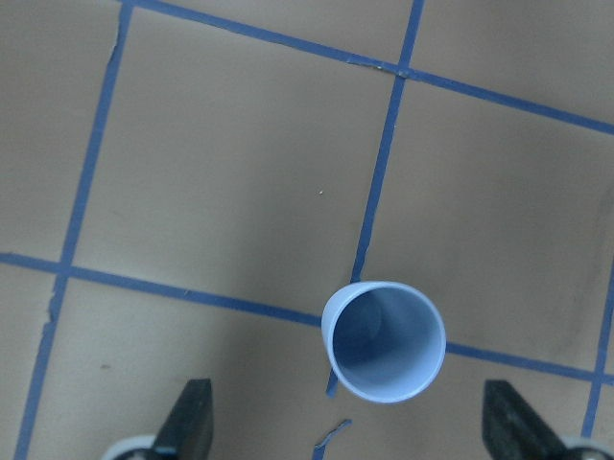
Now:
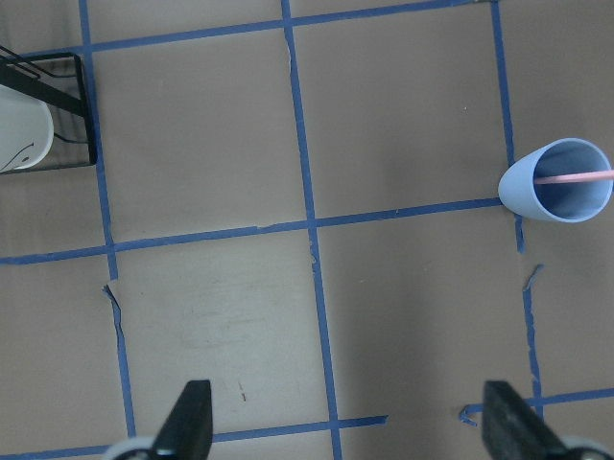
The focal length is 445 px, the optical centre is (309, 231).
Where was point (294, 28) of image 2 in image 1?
[135, 9]
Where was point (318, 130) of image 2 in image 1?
[119, 150]
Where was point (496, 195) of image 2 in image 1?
[320, 315]
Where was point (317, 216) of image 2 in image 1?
[75, 262]
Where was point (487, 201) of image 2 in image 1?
[308, 318]
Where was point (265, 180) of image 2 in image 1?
[20, 190]
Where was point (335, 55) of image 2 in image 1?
[178, 62]
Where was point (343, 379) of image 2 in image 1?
out of view
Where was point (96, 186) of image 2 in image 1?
out of view
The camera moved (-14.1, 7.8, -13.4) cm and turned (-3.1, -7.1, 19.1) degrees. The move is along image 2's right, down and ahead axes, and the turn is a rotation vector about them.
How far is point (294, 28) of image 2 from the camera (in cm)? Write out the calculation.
Match in image 1: (135, 9)
Lens distortion: small
Corrected for the turn = (135, 9) rotated by (3.1, 7.1, -19.1) degrees = (127, 50)
Disparity in x = 127 - 294 = -167 px
Pixels from centre = 127 - 309 = -182 px
Depth = (focal length * move right - pixels from centre * move ahead) / disparity = (445 * (-14.1) - (-182) * (-13.4)) / (-167) = (-6274.5 - 2438.8) / (-167) = -8713.3 / (-167) = 52.2 cm
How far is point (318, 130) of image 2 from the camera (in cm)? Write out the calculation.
Match in image 1: (119, 150)
Lens distortion: small
Corrected for the turn = (119, 150) rotated by (3.1, 7.1, -19.1) degrees = (160, 185)
Disparity in x = 160 - 318 = -158 px
Pixels from centre = 160 - 309 = -149 px
Depth = (focal length * move right - pixels from centre * move ahead) / disparity = (445 * (-14.1) - (-149) * (-13.4)) / (-158) = (-6274.5 - 1996.6) / (-158) = -8271.1 / (-158) = 52.3 cm
